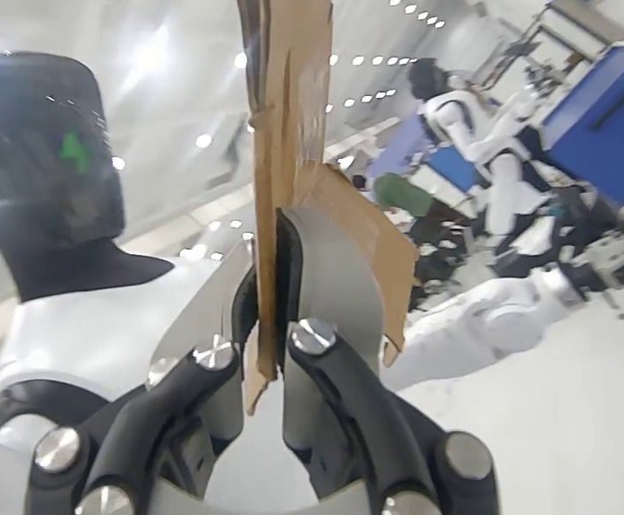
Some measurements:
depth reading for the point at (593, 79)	5.3ft
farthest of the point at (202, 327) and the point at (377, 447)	the point at (202, 327)
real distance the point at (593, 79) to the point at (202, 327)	6.4ft
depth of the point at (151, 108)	16.6ft
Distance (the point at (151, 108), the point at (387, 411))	18.7ft
